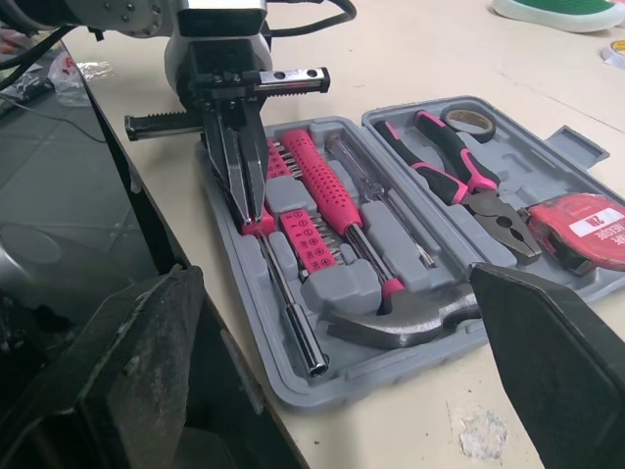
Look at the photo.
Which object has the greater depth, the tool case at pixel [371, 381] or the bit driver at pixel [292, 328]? The bit driver.
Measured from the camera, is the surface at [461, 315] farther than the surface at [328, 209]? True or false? False.
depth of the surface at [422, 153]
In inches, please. 11.4 inches.
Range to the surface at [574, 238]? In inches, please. 8.5 inches.
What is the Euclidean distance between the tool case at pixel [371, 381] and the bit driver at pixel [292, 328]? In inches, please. 1.8 inches.
